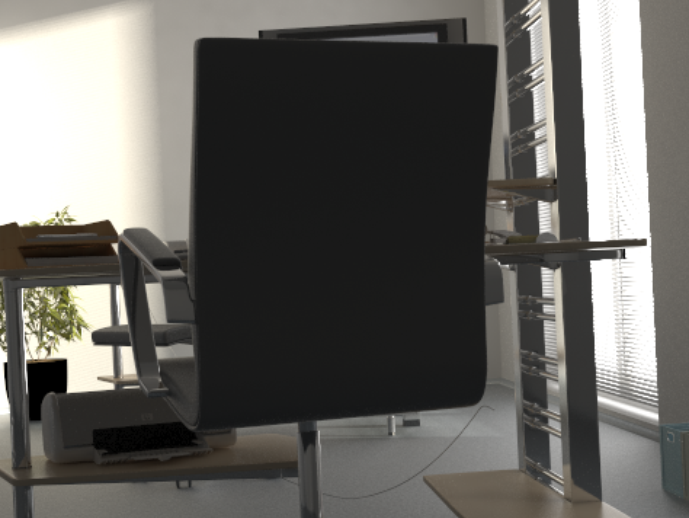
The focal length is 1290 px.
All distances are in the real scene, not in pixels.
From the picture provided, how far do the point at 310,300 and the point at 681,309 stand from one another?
9.38ft

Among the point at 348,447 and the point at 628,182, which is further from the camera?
the point at 628,182

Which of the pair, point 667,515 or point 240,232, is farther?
point 667,515

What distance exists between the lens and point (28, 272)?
2.66 m

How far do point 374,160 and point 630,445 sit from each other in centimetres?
304

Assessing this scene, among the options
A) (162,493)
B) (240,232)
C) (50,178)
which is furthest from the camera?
(50,178)

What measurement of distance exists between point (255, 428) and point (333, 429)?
426 mm

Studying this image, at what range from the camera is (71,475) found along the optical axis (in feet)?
9.30

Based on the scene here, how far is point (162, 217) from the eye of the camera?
295 inches

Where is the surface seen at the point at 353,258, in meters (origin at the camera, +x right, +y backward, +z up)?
(0.02, -2.05, 0.00)

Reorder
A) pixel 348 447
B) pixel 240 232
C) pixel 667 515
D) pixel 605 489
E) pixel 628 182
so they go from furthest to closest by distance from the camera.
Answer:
1. pixel 628 182
2. pixel 348 447
3. pixel 605 489
4. pixel 667 515
5. pixel 240 232

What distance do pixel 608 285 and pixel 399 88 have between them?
3.84 metres

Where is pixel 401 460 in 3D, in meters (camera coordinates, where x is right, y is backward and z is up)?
(0.21, -4.71, -0.74)

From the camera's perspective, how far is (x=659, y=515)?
343 centimetres

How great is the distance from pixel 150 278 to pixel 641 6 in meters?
2.73

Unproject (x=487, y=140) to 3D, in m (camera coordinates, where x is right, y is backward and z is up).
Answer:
(0.23, -2.09, 0.19)

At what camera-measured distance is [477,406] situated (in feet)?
21.0

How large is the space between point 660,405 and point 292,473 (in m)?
2.38

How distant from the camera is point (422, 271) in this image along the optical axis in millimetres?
2096

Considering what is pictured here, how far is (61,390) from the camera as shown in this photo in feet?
22.6

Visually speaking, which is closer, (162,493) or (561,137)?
(561,137)

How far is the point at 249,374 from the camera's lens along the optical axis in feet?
6.58

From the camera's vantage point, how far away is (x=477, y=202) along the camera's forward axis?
83.1 inches
